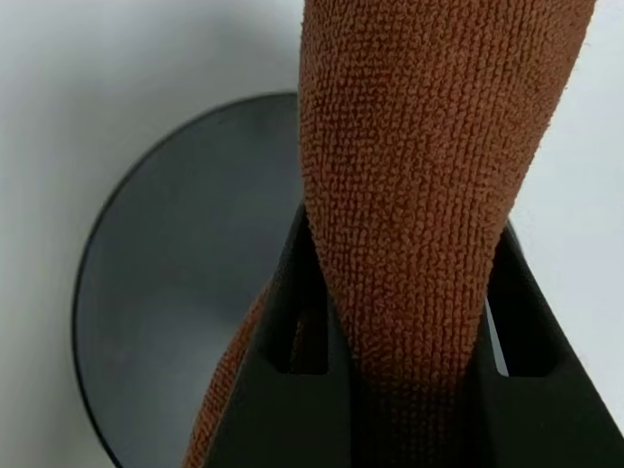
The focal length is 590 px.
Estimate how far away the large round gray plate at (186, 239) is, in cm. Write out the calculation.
Real span ≈ 17.8 cm
Edges: (100, 439), (248, 100)
Span in pixels = √((248 - 100)² + (439 - 100)²) = 370 px
Distance from the camera = focal length × real span / span in pixels = 590 × 17.8 / 370 = 28.4 cm
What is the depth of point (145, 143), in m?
0.313
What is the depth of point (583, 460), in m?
0.075
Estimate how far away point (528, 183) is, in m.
0.348
